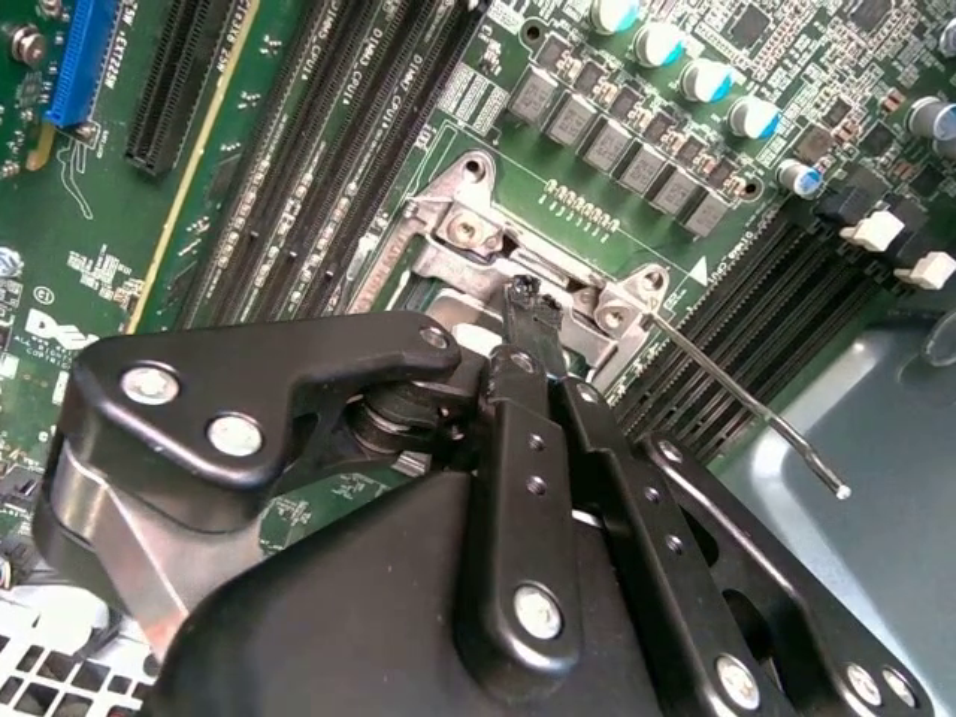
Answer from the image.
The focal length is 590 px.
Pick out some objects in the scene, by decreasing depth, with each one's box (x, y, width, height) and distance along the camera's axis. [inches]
black expansion slot: [615, 203, 289, 257]; 6.2 in
black expansion slot: [176, 0, 165, 329]; 6.1 in
silver cylindrical capacitor: [932, 139, 24, 22]; 5.5 in
white plastic connector: [895, 251, 61, 40]; 5.5 in
silver cylindrical capacitor: [777, 160, 46, 39]; 5.4 in
black memory slot: [212, 3, 166, 323]; 5.4 in
green motherboard: [0, 0, 956, 474]; 5.3 in
white plastic connector: [839, 211, 66, 41]; 5.3 in
silver cylindrical capacitor: [907, 97, 49, 45]; 5.3 in
silver cylindrical capacitor: [727, 96, 54, 43]; 5.2 in
black memory slot: [254, 0, 185, 320]; 5.0 in
black memory slot: [297, 3, 190, 315]; 5.0 in
silver cylindrical capacitor: [680, 58, 53, 45]; 5.0 in
black expansion slot: [125, 0, 113, 178]; 4.9 in
silver cylindrical capacitor: [633, 22, 51, 45]; 4.9 in
blue connector: [45, 0, 75, 128]; 4.8 in

